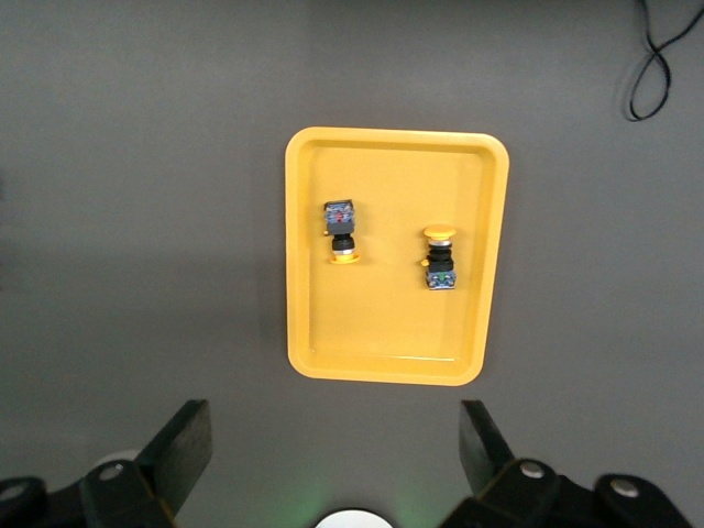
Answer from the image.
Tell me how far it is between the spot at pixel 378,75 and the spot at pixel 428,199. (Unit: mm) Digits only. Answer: 160
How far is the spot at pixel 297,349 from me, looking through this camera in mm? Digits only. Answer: 586
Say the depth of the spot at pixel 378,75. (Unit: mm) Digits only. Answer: 503
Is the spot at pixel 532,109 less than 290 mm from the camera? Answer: No.
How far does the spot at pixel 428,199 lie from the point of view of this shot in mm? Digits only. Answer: 539
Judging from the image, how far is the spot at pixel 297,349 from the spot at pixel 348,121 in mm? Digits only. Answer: 307
